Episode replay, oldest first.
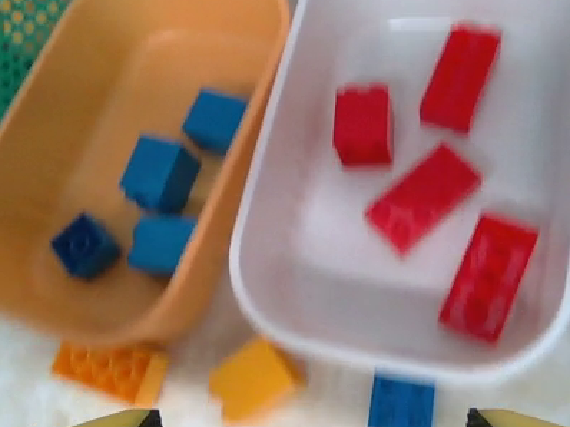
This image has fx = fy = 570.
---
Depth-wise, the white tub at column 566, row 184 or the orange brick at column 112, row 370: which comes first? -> white tub
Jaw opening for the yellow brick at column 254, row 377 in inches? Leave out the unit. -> 1.7
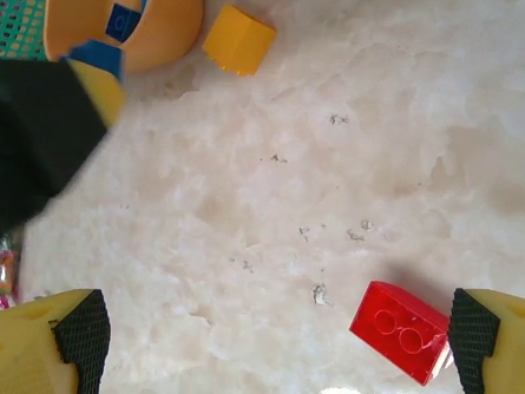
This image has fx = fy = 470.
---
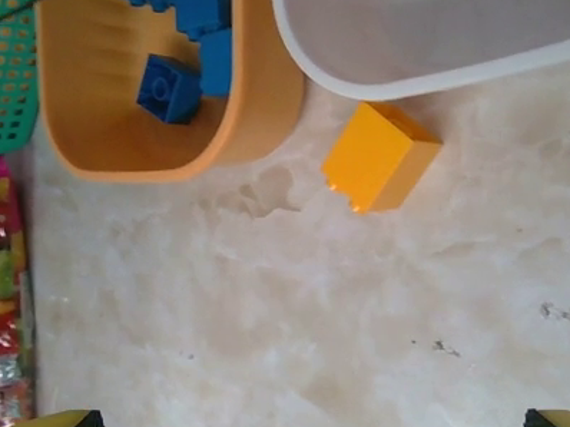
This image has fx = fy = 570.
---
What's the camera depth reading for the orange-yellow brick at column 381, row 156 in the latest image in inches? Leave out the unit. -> 9.5
